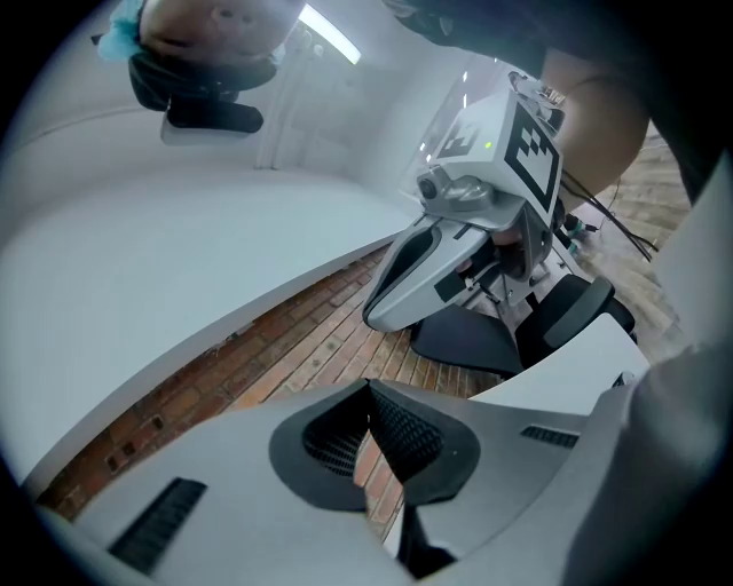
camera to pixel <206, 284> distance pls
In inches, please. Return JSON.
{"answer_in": 14.7}
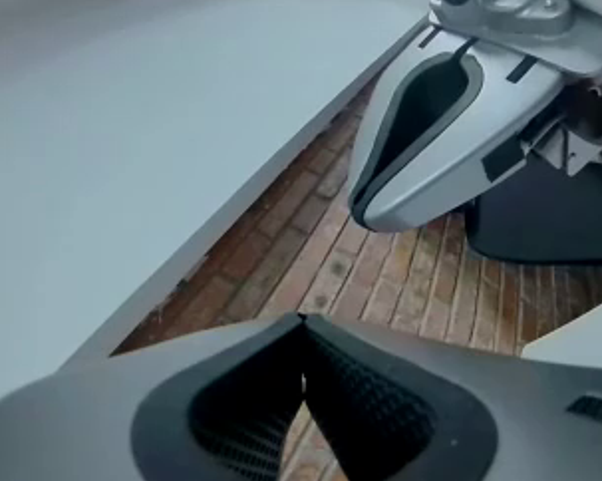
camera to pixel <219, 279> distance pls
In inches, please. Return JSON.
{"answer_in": 23.1}
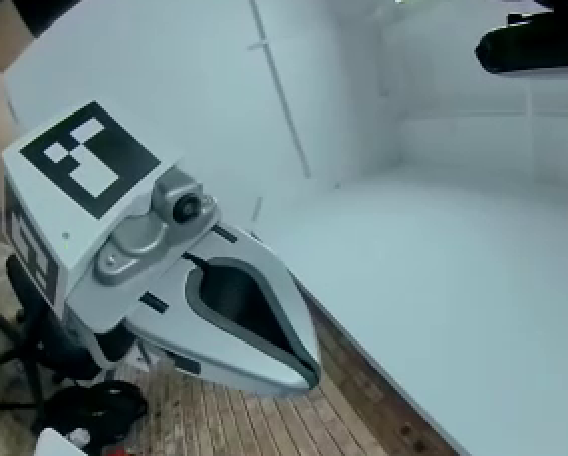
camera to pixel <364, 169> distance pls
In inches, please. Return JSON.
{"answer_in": 121.0}
